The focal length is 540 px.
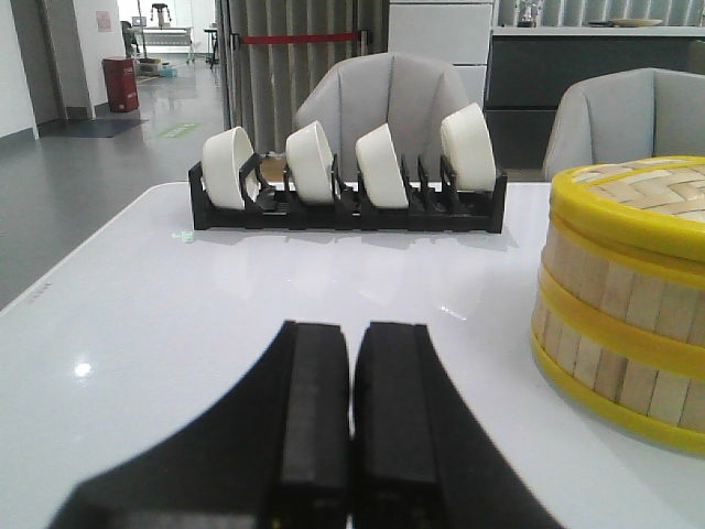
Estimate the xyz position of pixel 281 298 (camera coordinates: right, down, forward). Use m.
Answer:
(-0.072, 0.058, 0.536)

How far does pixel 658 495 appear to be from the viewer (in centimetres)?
31.5

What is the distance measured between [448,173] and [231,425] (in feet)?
2.208

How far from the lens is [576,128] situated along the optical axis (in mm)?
982

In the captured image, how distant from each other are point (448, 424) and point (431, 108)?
138.2 cm

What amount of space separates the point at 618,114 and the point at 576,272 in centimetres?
75.6

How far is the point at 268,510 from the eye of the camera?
0.064 m

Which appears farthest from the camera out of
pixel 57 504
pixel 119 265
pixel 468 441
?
pixel 119 265

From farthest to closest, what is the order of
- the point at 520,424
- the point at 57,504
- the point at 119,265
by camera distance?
the point at 119,265
the point at 520,424
the point at 57,504

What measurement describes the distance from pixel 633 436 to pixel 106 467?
33.7 centimetres

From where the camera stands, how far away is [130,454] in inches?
13.49

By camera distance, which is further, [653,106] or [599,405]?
[653,106]

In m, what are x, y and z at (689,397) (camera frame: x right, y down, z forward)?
(0.208, 0.097, 0.337)

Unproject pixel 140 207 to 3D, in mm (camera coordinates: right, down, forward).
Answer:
(-307, -46, 783)

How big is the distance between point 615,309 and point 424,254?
0.298 metres

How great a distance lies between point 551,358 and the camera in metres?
0.413

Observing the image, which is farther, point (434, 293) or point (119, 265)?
point (119, 265)

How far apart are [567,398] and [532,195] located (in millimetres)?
505

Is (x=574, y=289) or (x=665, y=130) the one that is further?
(x=665, y=130)

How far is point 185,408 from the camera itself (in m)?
0.384

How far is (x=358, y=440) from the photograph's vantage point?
0.082m

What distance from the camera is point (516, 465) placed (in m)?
0.336

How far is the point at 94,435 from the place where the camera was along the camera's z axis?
0.359 metres
